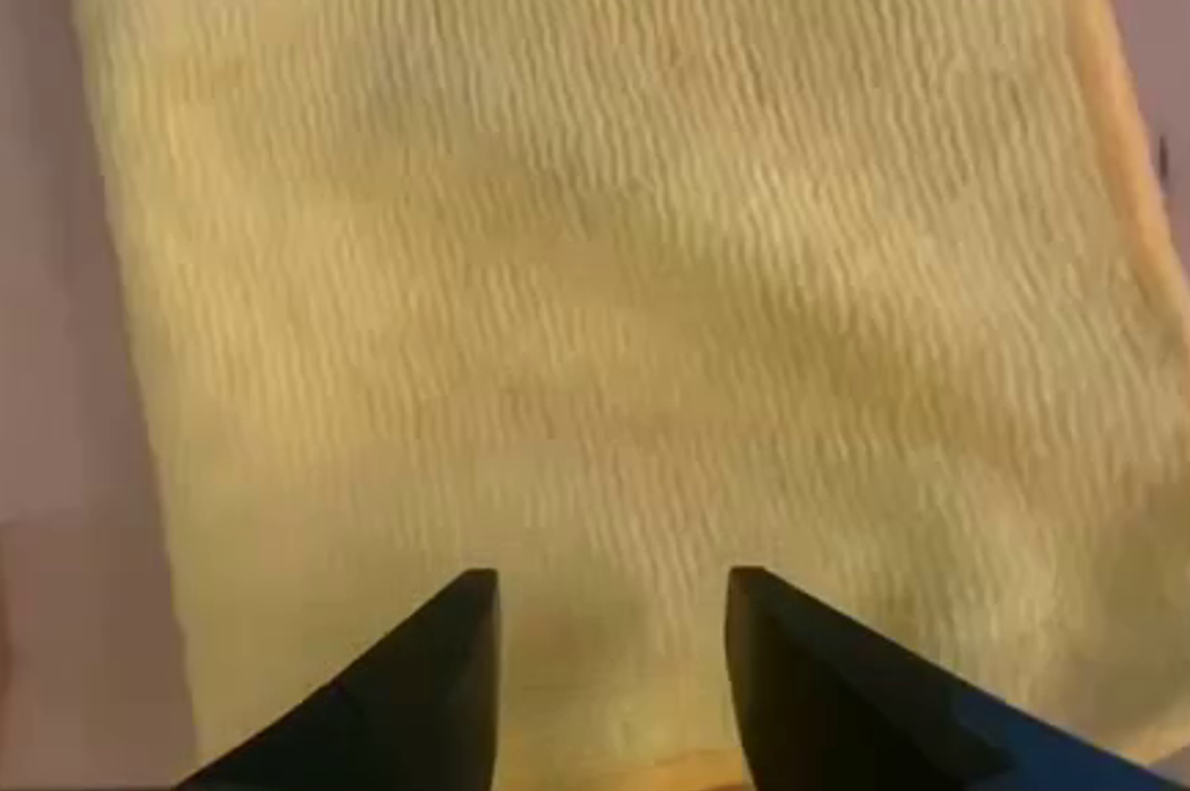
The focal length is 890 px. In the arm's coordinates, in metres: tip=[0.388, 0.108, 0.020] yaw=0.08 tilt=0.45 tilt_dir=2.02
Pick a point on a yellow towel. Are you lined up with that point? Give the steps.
Yellow towel: at (652, 276)
Spot straight below the gripper: (614, 600)
Offset right in the picture ≈ 0.005 m
Offset up in the picture ≈ 0.043 m
Picture right, in the arm's axes = (cos(yaw), sin(yaw)) = (cos(0.08), sin(0.08)) = (0.997, 0.080)
Picture up, in the arm's axes = (-sin(yaw), cos(yaw)) = (-0.080, 0.997)
Move = offset right × picture right + offset up × picture up = 0.005 × (0.997, 0.080) + 0.043 × (-0.080, 0.997) = (0.002, 0.043) m
Target = tip + move = (0.388, 0.108) + (0.002, 0.043) = (0.390, 0.151) m
Length of the move = √(0.002² + 0.043²) = 0.043 m
Lined up (within 0.02 m)? 0.043 ≥ 0.02, so no
